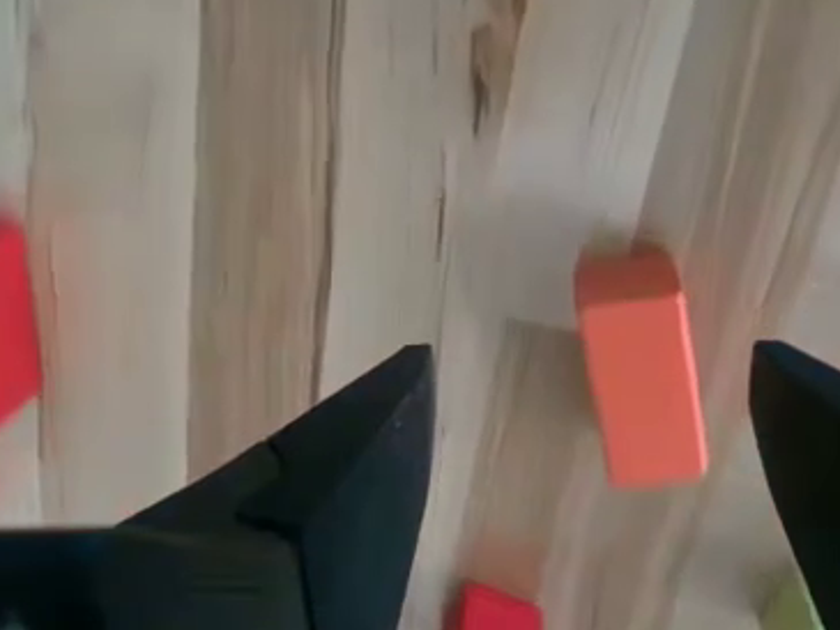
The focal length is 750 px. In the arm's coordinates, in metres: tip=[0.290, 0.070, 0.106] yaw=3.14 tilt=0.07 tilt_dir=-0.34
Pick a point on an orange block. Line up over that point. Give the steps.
Orange block: pixel (631, 293)
Where the gripper would land: (591, 179)
Gap right in the image ≈ 0.011 m
Gap up in the image ≈ -0.026 m
Image right, in the arm's axes = (cos(yaw), sin(yaw)) = (cos(3.14), sin(3.14)) = (-1.000, 0.002)
Image up, in the arm's axes = (-sin(yaw), cos(yaw)) = (-0.002, -1.000)
Move = gap right · image right + gap up · image up = 0.011 · (-1.000, 0.002) + (-0.026) · (-0.002, -1.000) = (-0.011, 0.026) m
New position = tip + move = (0.290, 0.070) + (-0.011, 0.026) = (0.279, 0.096) m
Length of the move = √((-0.011)² + 0.026²) = 0.028 m
Lined up before the move (within 0.02 m)? 0.028 ≥ 0.02, so no
